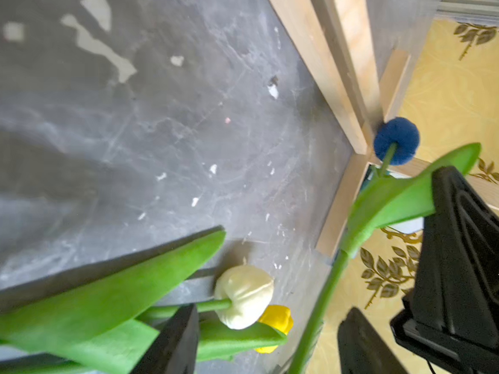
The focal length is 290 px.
Input: In the left-right direction, how far is the cream flower at (243,283) from the fingers? (Unit: cm) Number only. Count right as positive.
Output: -1.2
Input: Checking alignment with the yellow flower at (277,317): does the arm go left or right?
Output: right
Input: Depth reading at the yellow flower at (277,317)? (Unit: cm) Number only.
Output: 23.8
